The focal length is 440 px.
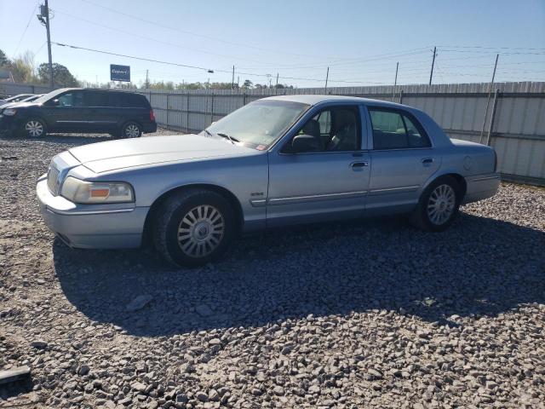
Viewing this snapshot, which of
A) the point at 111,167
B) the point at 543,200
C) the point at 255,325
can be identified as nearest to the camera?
the point at 255,325

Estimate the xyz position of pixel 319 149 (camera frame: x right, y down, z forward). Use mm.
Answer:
(509, -591, 4766)

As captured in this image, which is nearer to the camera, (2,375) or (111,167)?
(2,375)

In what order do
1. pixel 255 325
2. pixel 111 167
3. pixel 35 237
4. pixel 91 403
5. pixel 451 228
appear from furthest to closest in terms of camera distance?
1. pixel 451 228
2. pixel 35 237
3. pixel 111 167
4. pixel 255 325
5. pixel 91 403

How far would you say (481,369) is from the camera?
2896mm

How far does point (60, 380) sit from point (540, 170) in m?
10.1

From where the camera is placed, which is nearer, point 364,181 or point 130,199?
point 130,199

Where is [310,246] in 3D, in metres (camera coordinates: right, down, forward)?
(0.43, 0.47, 4.98)

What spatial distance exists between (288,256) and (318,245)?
503 mm

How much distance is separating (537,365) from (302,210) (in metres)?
2.47

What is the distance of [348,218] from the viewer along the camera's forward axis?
5090 millimetres

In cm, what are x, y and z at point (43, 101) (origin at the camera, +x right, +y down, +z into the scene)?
(-755, -339, 1462)

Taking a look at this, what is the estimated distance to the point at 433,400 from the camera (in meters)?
2.56

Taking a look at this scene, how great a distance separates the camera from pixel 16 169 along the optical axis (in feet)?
29.0

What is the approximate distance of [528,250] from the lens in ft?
17.5

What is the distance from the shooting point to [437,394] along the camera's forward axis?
2617 mm

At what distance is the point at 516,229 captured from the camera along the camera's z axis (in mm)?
6141

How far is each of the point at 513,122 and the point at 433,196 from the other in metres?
5.68

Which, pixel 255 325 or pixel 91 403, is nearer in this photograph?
pixel 91 403

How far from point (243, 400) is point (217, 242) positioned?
1985mm

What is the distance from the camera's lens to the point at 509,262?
492cm

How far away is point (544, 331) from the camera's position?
3479 millimetres

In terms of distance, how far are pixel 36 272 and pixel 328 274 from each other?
2.66m
